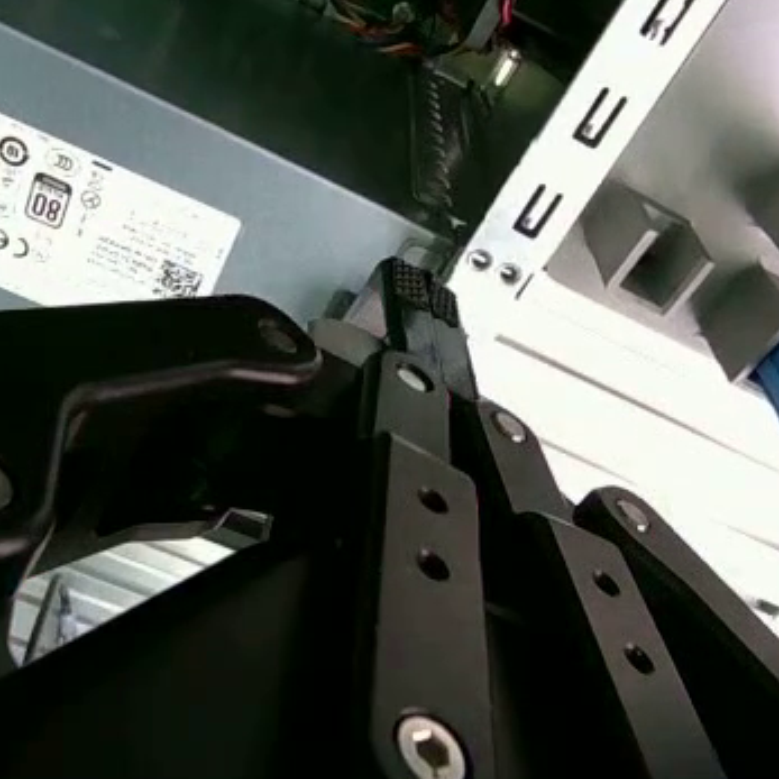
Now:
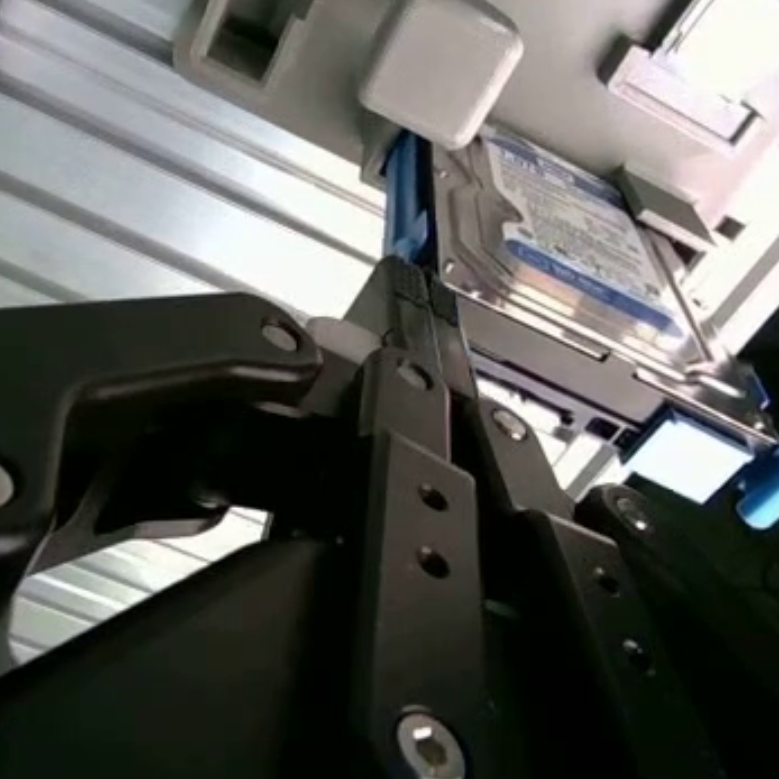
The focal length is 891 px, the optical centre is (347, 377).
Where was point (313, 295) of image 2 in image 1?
[623, 451]
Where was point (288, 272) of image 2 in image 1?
[605, 433]
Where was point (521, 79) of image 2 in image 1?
out of view
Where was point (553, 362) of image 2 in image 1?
out of view
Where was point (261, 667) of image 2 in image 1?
on the gripper
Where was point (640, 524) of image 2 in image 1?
on the gripper
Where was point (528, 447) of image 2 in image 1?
on the gripper
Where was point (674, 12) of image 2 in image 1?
out of view
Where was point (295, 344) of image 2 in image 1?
on the gripper
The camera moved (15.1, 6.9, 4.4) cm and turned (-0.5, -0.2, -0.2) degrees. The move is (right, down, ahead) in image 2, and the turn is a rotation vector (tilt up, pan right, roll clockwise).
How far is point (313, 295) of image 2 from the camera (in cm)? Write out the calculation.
Match in image 1: (623, 451)
Lens distortion: small
Without the rotation = (623, 451) rotated by (0.5, 0.2, 0.2) degrees = (626, 444)
Disparity in x = 626 - 313 = 313 px
Pixels from centre = 626 - 347 = 279 px
Depth = (focal length * move right - pixels from centre * move ahead) / disparity = (891 * 15.1 - 279 * 4.4) / 313 = (13454.1 - 1227.6) / 313 = 12226.5 / 313 = 39.1 cm
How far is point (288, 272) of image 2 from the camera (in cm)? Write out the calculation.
Match in image 1: (605, 433)
Lens distortion: small
Without the rotation = (605, 433) rotated by (0.5, 0.2, 0.2) degrees = (608, 426)
Disparity in x = 608 - 288 = 320 px
Pixels from centre = 608 - 347 = 261 px
Depth = (focal length * move right - pixels from centre * move ahead) / disparity = (891 * 15.1 - 261 * 4.4) / 320 = (13454.1 - 1148.4) / 320 = 12305.7 / 320 = 38.5 cm
